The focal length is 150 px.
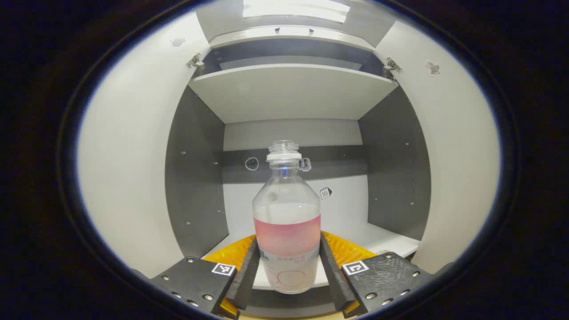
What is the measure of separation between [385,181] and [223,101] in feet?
1.761

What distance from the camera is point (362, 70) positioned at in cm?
34.0

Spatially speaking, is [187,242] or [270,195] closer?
[270,195]

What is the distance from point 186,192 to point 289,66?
13.97 inches

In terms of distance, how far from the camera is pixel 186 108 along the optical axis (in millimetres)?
229

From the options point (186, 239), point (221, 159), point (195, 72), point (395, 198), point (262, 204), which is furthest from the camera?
point (221, 159)

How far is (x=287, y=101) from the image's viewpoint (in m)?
0.364

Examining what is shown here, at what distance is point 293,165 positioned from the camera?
0.130 metres

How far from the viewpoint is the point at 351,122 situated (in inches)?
19.01

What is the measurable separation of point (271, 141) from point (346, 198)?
13.29 inches

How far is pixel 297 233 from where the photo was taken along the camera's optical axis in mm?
105

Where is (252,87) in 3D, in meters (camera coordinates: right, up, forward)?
(-0.077, 0.203, 0.291)

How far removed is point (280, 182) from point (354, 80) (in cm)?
32.6

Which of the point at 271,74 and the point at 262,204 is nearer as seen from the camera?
the point at 262,204

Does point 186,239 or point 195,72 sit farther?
point 195,72

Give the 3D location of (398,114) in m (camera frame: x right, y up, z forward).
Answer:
(0.299, 0.144, 0.262)

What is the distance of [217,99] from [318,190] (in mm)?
426

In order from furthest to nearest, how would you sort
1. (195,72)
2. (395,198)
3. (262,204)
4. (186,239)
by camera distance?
(395,198) > (195,72) > (186,239) > (262,204)

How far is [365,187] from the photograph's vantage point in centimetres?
44.8

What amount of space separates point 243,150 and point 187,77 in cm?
30.8

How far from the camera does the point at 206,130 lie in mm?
330

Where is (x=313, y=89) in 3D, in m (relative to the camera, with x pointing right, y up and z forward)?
(0.071, 0.207, 0.308)

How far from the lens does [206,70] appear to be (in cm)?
24.9
